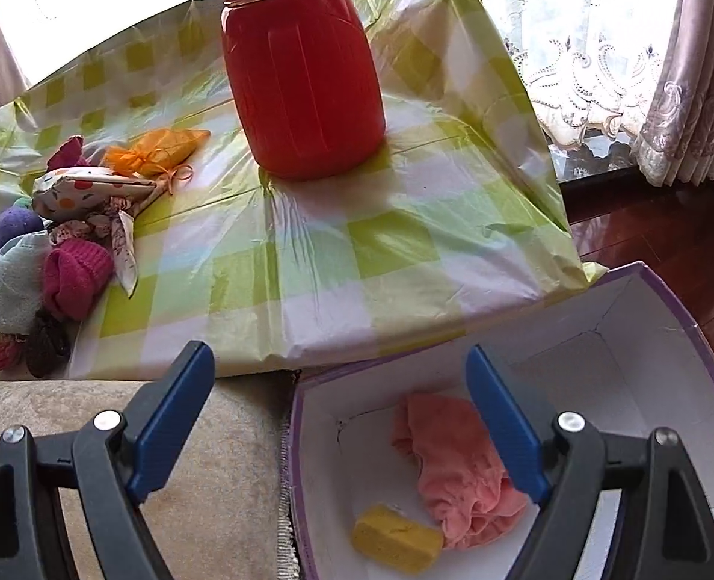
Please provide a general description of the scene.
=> A two-fingered gripper with blue pads is positioned in front of a surface covered with a green and white checked plastic tablecloth. A pile of colourful fabric items lies on the left, and a pink cloth and a yellow block-like object rest in a container at the lower right. Curtains and a dark reddish floor are visible in the background.
What's the depth of the white box at 636,354 in this frame in centimetres? Round it.
=> Along the camera's viewing axis, the white box at 636,354 is 28 centimeters out.
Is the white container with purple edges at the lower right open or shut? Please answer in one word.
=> Open
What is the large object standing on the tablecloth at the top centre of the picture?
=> A red container
